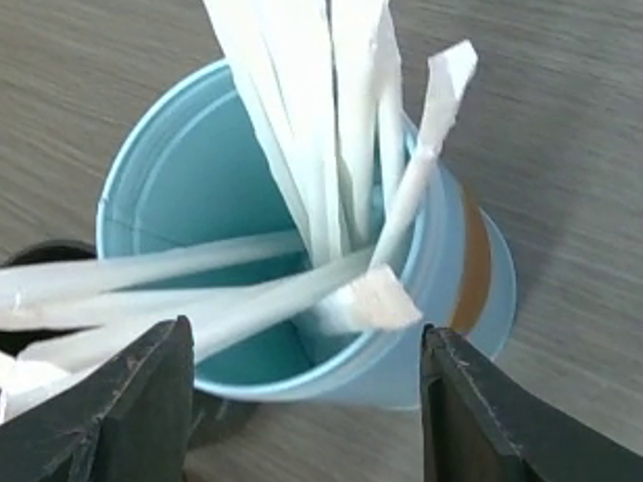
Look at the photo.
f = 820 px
Q1. How much distance separates the camera from the spot at pixel [307, 105], in inches? Leave out the unit.
A1. 9.5

Q2. I want to know how far the spot at pixel [222, 5] is from the camera. Report lengths in inches. Leave out the unit.
A2. 8.7

Q3. Q: distance between the spot at pixel [301, 119] and the spot at pixel [99, 280], in inches? Leave out the unit.
A3. 3.0

Q4. In terms of distance to the camera, which is greater: the spot at pixel [535, 211] or the spot at pixel [451, 103]?
A4. spot at pixel [535, 211]

